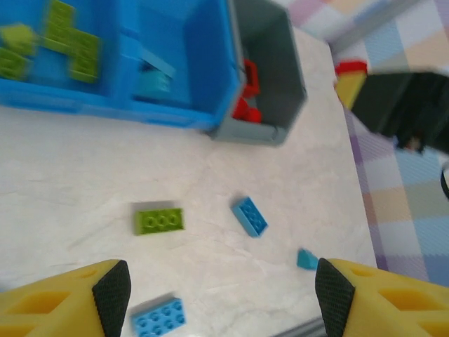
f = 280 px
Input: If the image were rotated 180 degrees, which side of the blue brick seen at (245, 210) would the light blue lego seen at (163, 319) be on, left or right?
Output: right
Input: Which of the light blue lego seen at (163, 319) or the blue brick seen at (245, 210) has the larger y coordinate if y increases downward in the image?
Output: the light blue lego
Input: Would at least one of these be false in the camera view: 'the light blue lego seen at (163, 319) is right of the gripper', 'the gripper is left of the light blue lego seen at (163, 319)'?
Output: yes
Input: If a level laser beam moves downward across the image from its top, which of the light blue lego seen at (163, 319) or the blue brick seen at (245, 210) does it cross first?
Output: the blue brick
